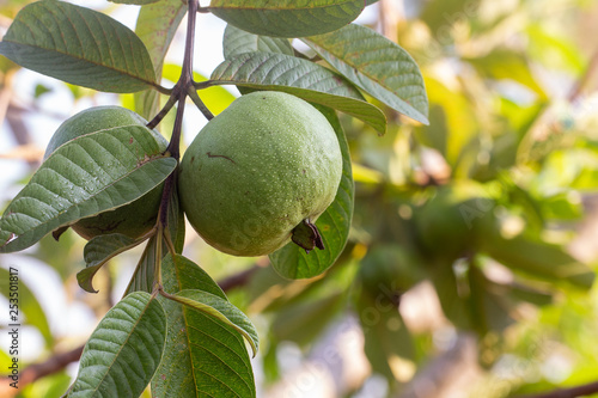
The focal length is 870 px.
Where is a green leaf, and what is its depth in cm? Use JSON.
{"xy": [297, 84], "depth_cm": 36.9}
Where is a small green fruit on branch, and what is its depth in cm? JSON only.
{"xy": [260, 173], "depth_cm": 34.3}
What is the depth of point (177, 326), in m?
0.345
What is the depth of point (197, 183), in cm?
35.1
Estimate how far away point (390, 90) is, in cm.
40.5
